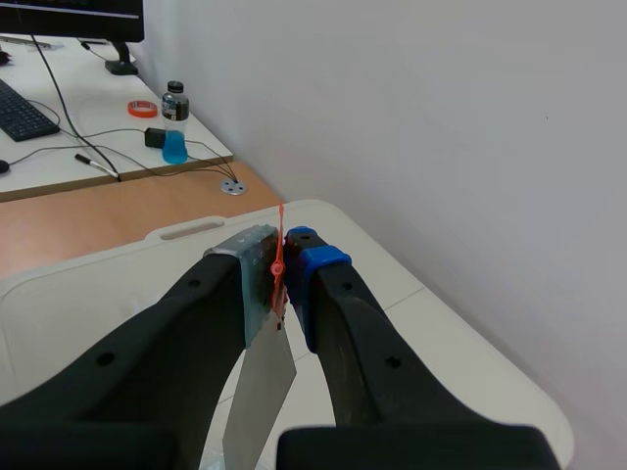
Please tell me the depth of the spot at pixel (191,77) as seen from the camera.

1257mm

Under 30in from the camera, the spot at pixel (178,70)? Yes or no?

no

